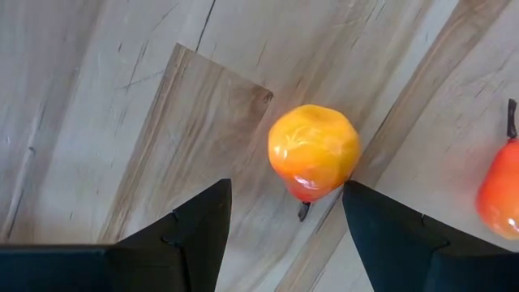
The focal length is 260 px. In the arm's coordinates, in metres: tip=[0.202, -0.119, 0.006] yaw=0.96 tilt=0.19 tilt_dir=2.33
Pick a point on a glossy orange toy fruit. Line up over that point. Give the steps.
Glossy orange toy fruit: at (498, 195)
Going straight down, the gripper lands at: (285, 194)
Error right in the image: about 0.073 m
Error up in the image: about 0.005 m
Image right, in the arm's axes = (cos(yaw), sin(yaw)) = (cos(0.96), sin(0.96)) = (0.574, 0.819)
Image up, in the arm's axes = (-sin(yaw), cos(yaw)) = (-0.819, 0.574)
Move = error right * image right + error up * image up = 0.073 * (0.574, 0.819) + 0.005 * (-0.819, 0.574) = (0.038, 0.063) m
Goal = tip + move = (0.202, -0.119) + (0.038, 0.063) = (0.240, -0.056) m
Distance to move = sqrt(0.038^2 + 0.063^2) = 0.074 m
Already lined up (within 0.02 m)? 0.074 >= 0.02, so no
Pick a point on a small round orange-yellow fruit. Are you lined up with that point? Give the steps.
Small round orange-yellow fruit: at (314, 141)
Going straight down, the gripper lands at: (285, 194)
Error right in the image: about 0.007 m
Error up in the image: about 0.025 m
Image right, in the arm's axes = (cos(yaw), sin(yaw)) = (cos(0.96), sin(0.96)) = (0.574, 0.819)
Image up, in the arm's axes = (-sin(yaw), cos(yaw)) = (-0.819, 0.574)
Move = error right * image right + error up * image up = 0.007 * (0.574, 0.819) + 0.025 * (-0.819, 0.574) = (-0.016, 0.020) m
Goal = tip + move = (0.202, -0.119) + (-0.016, 0.020) = (0.186, -0.099) m
Distance to move = sqrt((-0.016)^2 + 0.020^2) = 0.026 m
Lined up (within 0.02 m)? 0.026 >= 0.02, so no
